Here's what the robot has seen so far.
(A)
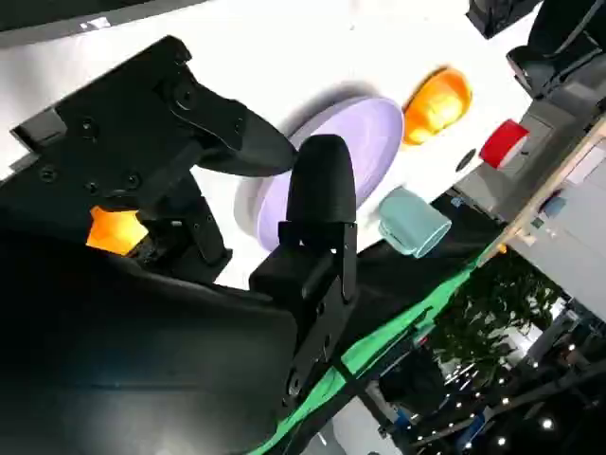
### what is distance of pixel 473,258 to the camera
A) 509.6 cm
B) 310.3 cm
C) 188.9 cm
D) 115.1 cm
D

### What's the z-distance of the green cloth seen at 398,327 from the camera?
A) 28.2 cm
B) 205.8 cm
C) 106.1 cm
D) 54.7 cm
C

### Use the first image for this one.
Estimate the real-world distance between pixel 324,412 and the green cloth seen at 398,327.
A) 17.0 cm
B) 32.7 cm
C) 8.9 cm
B

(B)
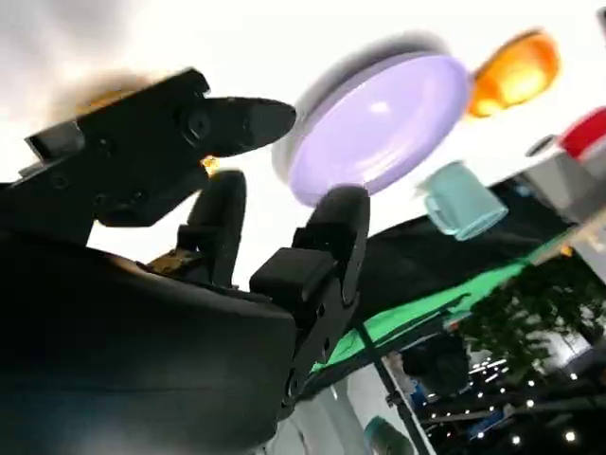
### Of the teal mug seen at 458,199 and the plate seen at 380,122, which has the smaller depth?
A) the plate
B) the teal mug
A

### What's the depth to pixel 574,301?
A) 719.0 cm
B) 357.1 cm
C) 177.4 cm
B

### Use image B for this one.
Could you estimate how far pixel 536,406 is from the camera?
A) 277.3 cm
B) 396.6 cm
B

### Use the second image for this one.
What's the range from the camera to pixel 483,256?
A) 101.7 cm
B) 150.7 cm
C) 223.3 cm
A

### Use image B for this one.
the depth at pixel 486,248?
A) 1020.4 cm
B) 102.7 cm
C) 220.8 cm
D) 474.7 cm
B

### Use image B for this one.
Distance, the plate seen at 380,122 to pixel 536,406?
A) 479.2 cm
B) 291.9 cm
A

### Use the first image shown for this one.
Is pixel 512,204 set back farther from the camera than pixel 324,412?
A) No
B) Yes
B

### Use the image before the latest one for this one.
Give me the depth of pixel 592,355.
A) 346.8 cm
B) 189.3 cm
A

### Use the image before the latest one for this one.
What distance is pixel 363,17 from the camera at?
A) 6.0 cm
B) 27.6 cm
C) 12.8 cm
B

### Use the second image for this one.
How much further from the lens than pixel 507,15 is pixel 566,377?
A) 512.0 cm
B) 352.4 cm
B

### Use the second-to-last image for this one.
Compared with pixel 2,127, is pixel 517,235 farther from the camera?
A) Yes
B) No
A

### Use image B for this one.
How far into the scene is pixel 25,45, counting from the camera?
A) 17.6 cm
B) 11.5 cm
A

